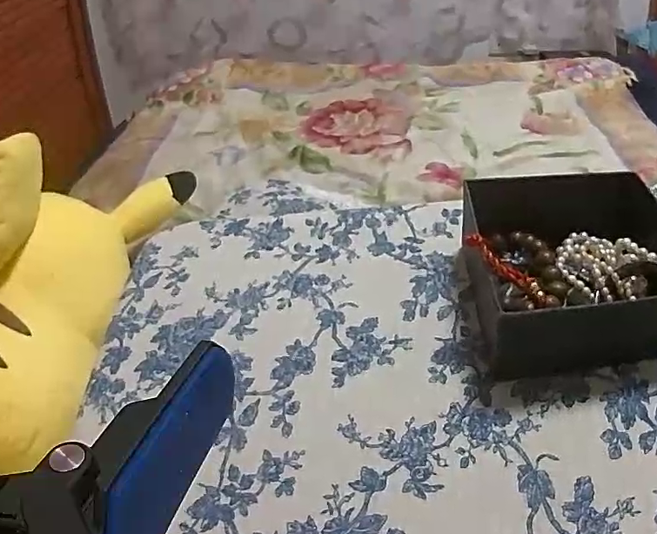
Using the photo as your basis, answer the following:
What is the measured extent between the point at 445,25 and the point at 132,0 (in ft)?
4.344

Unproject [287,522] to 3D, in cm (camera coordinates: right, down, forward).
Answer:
(-2.6, 12.6, 24.4)

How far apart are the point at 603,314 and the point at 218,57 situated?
212.7cm

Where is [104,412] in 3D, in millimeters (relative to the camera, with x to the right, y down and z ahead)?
(-142, 92, 305)

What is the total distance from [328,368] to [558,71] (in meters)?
1.325

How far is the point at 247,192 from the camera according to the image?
0.823m

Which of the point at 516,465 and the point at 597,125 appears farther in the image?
the point at 597,125

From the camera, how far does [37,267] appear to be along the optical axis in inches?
22.10

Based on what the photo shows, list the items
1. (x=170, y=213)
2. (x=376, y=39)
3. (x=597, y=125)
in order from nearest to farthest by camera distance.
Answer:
(x=170, y=213) < (x=597, y=125) < (x=376, y=39)

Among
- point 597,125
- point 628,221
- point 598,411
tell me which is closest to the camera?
point 598,411

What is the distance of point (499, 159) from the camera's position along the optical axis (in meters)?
1.009

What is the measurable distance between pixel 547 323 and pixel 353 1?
1995 millimetres

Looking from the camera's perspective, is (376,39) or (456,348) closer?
(456,348)

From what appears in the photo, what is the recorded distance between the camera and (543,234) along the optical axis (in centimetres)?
35.9

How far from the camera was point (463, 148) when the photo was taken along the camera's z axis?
106.3cm

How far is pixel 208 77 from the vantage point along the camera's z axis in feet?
4.425

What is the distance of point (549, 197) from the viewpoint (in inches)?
13.55

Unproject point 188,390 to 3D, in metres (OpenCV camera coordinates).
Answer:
(-0.028, 0.024, 0.100)

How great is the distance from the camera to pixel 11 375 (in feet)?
1.530

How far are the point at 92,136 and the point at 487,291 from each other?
1218 millimetres

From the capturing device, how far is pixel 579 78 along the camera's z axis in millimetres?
1274

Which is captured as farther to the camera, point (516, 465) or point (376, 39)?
point (376, 39)

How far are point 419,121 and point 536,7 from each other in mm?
1205
